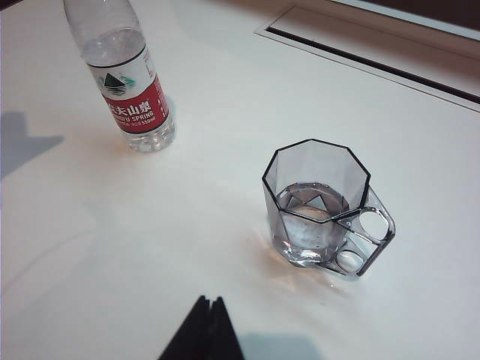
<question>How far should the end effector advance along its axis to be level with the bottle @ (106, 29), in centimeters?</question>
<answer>25.9</answer>
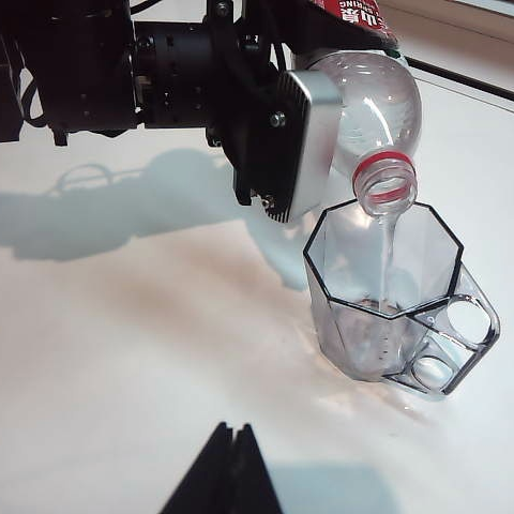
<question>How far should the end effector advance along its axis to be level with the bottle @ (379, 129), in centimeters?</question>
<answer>17.3</answer>
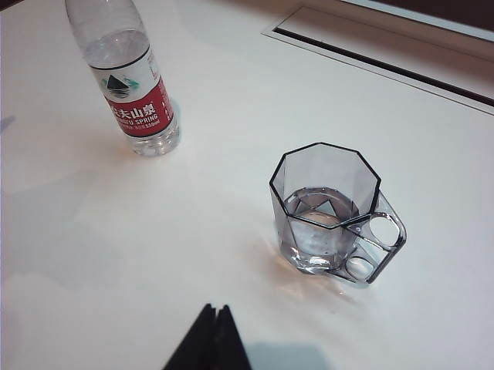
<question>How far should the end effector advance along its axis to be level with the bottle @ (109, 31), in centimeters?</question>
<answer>25.8</answer>
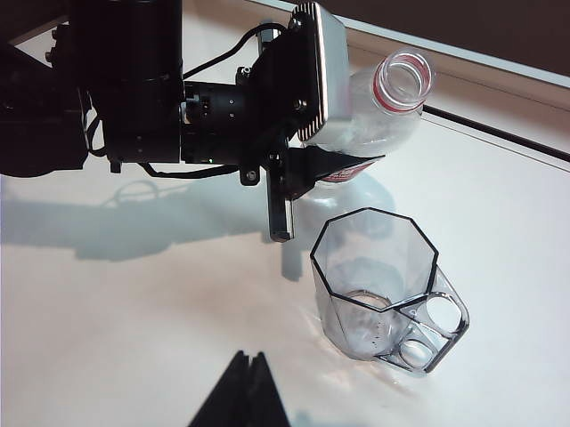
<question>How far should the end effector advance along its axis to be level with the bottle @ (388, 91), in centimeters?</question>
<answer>17.6</answer>
